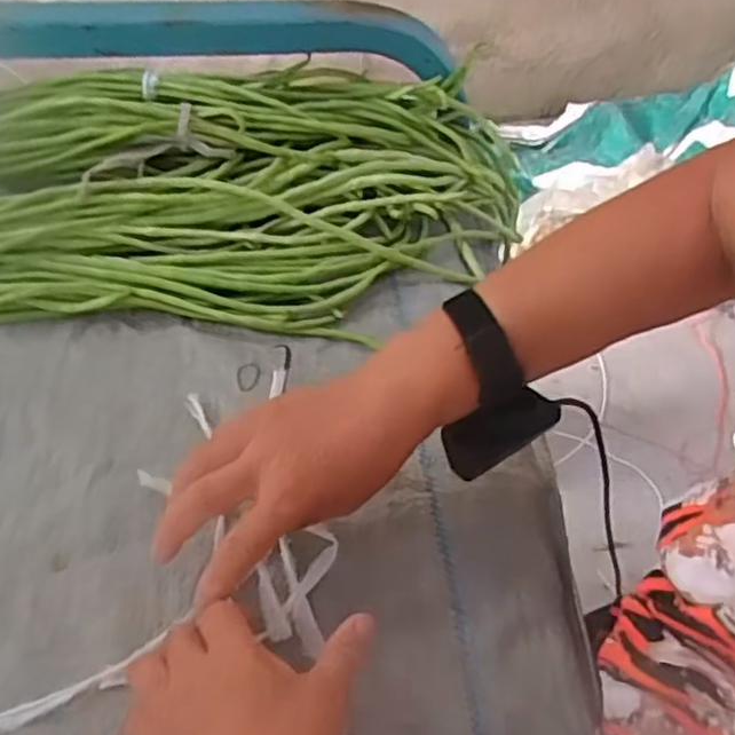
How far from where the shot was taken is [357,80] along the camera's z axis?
0.669 meters

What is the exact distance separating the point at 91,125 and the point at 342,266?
0.793ft

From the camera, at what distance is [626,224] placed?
398 mm

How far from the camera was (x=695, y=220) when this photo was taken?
0.392 meters

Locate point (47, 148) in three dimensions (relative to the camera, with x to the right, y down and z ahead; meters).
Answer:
(-0.262, -0.179, 0.615)

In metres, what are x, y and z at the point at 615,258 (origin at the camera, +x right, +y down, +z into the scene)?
(0.129, -0.056, 0.396)

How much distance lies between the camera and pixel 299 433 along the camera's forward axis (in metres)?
0.404

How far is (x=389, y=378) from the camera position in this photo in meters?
0.401

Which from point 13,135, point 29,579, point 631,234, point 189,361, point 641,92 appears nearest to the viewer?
point 631,234

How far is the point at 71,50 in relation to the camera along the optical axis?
629mm

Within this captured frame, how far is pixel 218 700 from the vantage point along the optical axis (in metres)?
0.319

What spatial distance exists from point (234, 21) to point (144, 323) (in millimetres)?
260

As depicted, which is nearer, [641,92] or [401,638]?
[401,638]

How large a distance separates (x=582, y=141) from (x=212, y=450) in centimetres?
203.1

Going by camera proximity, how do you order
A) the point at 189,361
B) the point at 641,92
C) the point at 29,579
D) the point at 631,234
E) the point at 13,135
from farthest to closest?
the point at 641,92, the point at 13,135, the point at 189,361, the point at 29,579, the point at 631,234

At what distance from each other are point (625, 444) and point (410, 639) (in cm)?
123.8

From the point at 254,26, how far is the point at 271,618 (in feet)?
1.536

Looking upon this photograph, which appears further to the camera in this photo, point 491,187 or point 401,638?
point 491,187

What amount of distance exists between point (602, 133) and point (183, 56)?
1821 mm

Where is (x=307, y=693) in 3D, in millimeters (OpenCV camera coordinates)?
(-27, 146, 327)

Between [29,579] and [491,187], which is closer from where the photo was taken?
[29,579]

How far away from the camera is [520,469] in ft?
1.596

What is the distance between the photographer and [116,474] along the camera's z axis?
1.607 ft
